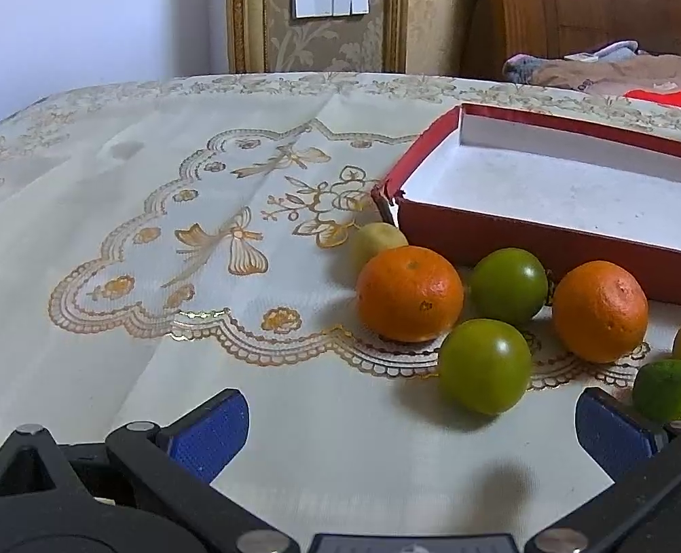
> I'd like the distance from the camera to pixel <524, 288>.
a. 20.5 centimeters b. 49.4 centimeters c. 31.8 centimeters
a
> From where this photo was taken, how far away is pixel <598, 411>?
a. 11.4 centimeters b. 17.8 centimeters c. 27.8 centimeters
a
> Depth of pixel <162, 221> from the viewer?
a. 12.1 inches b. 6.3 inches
a
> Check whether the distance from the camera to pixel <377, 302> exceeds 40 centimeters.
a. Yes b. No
b
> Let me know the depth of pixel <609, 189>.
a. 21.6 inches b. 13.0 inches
b
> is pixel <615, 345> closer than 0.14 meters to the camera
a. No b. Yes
a
